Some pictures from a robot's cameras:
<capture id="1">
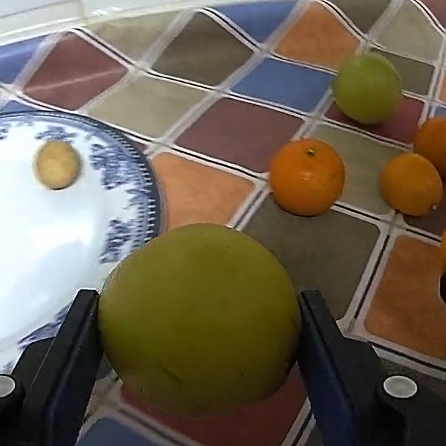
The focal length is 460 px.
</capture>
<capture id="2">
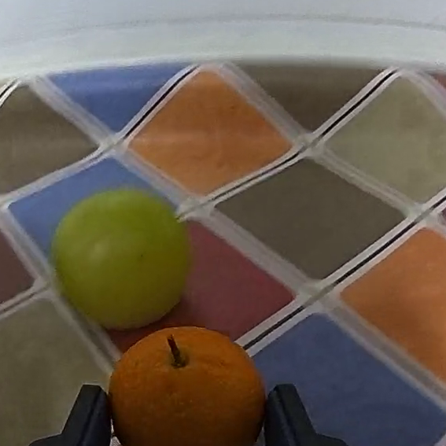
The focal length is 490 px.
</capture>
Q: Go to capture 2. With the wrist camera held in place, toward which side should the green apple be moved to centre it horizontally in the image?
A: Right.
